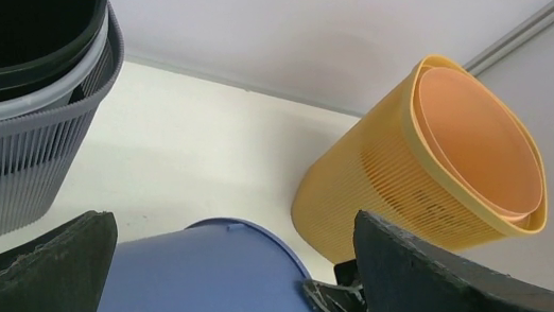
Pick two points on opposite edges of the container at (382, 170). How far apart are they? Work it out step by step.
True span ≈ 22.8 cm
Edges: (358, 123), (474, 244)
Span in the image = √((474 - 358)² + (244 - 123)²) = 168 px
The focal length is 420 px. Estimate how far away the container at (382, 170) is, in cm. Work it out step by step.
Distance = focal length × true span / span in the image = 420 × 22.8 / 168 = 57.0 cm
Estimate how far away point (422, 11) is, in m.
0.735
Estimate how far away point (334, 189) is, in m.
0.636
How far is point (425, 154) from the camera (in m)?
0.485
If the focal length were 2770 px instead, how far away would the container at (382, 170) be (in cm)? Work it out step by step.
Distance = focal length × true span / span in the image = 2770 × 22.8 / 168 = 375.9 cm
